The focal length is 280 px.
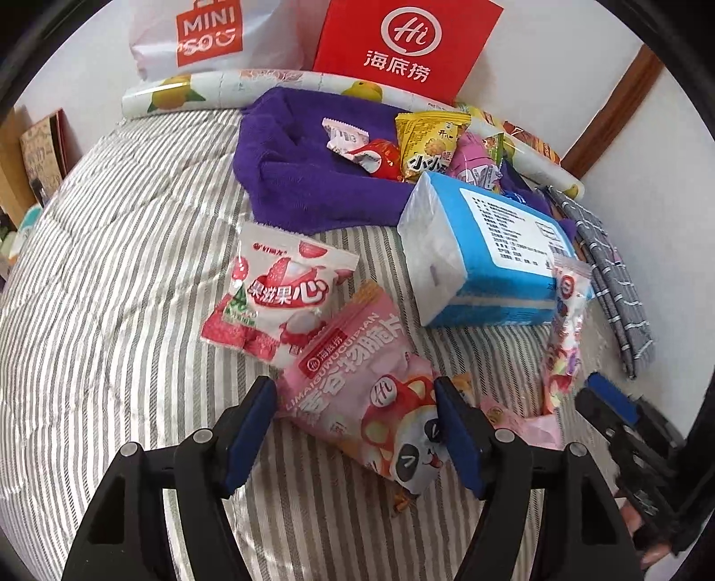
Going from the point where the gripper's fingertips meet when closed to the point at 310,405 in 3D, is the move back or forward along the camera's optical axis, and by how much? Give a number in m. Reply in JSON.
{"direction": "back", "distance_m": 0.021}

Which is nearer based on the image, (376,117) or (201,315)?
(201,315)

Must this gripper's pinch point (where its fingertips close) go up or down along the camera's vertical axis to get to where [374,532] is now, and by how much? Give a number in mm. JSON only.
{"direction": "down", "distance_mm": 74}

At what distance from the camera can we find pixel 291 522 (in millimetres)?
96

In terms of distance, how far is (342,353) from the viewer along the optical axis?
114 millimetres

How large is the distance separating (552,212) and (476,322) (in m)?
0.346

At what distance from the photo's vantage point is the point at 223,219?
17.1 cm

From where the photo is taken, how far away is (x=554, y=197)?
0.332 meters

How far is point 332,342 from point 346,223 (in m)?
0.105

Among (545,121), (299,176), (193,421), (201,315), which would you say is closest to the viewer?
(193,421)

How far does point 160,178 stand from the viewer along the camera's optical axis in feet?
0.578

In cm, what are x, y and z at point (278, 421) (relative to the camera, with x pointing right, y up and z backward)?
(-3.5, -5.2, -11.8)

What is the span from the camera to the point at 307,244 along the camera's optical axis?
0.148 meters

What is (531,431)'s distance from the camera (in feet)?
0.465

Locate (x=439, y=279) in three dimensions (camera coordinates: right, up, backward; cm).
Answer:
(4.8, 1.7, -14.6)

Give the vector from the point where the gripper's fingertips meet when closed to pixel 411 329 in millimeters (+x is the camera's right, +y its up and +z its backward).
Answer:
(36, 23, -34)

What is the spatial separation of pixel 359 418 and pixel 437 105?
39.5cm

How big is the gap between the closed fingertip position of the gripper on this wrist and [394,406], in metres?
0.031

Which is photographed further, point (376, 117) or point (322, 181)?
point (376, 117)

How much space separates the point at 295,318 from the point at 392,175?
157mm

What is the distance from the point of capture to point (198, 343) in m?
0.125

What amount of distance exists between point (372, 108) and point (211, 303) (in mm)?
305

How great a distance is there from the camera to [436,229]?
5.81 inches

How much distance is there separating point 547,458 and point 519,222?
0.158m

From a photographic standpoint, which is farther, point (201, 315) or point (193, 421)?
point (201, 315)

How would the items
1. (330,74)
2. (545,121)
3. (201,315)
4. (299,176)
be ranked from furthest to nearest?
(545,121), (330,74), (299,176), (201,315)

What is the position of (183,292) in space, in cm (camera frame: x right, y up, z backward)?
(-9.7, 1.1, -13.6)
